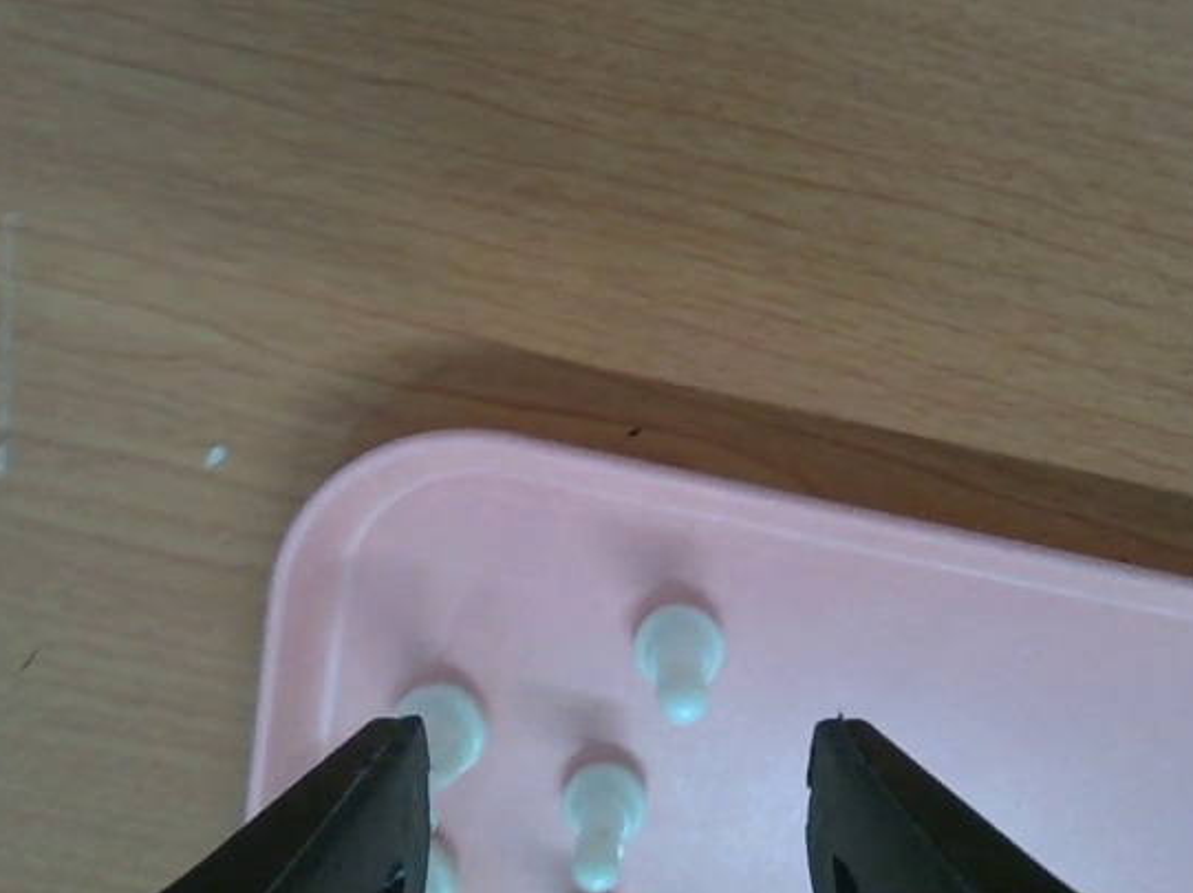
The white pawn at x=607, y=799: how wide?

About 0.5 inches.

